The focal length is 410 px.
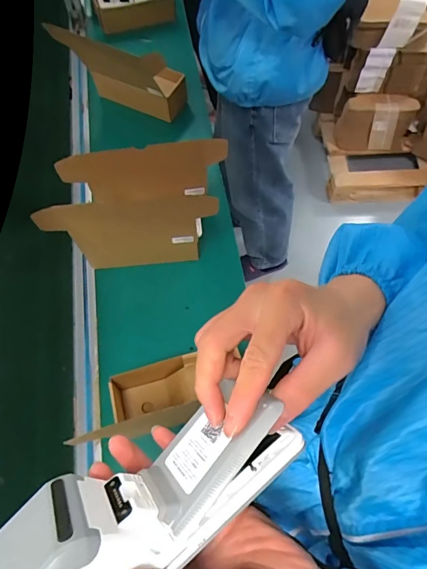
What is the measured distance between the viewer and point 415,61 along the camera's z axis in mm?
1724

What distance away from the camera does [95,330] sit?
2.570ft

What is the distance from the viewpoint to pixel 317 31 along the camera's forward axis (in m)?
0.770

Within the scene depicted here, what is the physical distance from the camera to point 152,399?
2.331 ft

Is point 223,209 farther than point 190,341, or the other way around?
point 223,209

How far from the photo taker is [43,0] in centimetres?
116.7

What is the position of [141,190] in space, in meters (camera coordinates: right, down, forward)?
(-0.136, -0.177, 0.766)

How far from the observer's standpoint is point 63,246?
896 mm

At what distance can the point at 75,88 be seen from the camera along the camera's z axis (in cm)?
106.5

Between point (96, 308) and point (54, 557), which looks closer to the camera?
point (54, 557)

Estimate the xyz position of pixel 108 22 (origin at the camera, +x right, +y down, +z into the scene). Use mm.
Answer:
(-312, -777, 1206)

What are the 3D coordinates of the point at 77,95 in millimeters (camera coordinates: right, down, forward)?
(-353, -490, 1056)

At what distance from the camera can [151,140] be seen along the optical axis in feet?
3.535

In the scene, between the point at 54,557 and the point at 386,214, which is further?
the point at 386,214

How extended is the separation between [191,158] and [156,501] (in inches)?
23.42

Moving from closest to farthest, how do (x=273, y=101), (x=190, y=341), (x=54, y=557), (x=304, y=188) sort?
(x=54, y=557) → (x=190, y=341) → (x=273, y=101) → (x=304, y=188)

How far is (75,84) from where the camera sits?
3.511 ft

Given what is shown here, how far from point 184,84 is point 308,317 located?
94.2cm

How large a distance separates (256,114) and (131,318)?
1.772 feet

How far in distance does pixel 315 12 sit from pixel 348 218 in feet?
4.364

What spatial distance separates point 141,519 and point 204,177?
642 millimetres

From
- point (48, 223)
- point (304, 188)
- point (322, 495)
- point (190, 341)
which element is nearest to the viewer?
point (322, 495)

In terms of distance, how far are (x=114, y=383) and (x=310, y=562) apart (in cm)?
45.9
